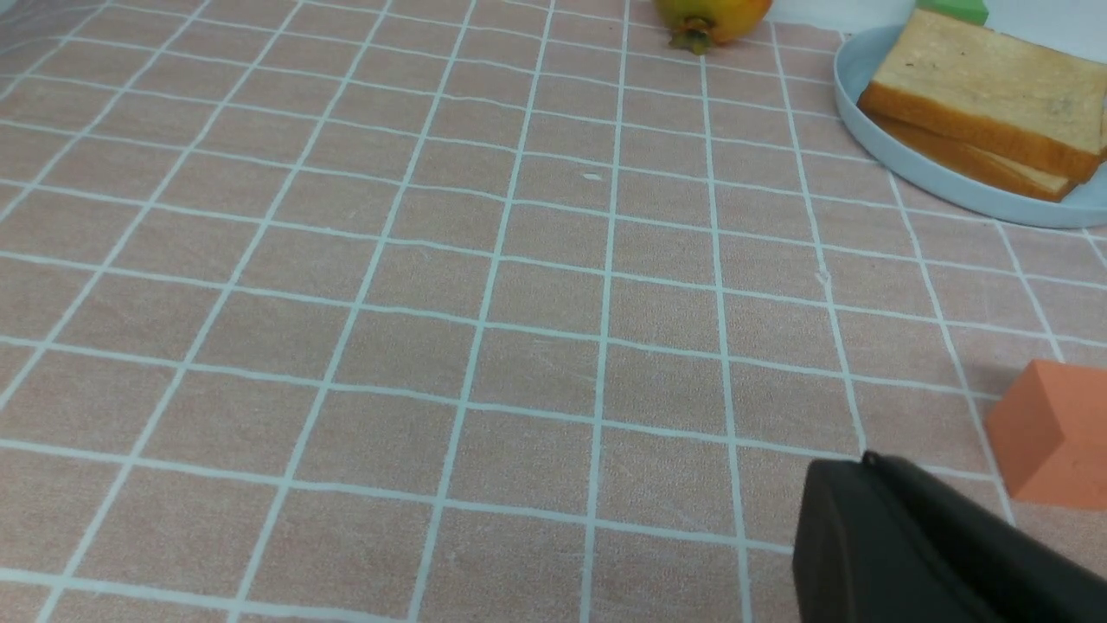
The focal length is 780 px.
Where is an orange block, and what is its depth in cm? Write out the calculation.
Position in the image: (1050, 433)
Edges: (1045, 360), (1045, 504)
Apparent size = 504 - 360 = 144 px
Physical size: about 5.0 cm
Distance = focal length * physical size / apparent size = 780 * 5.0 / 144 = 27.1 cm
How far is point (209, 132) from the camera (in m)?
0.39
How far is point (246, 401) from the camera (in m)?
0.27
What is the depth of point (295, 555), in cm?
22.9
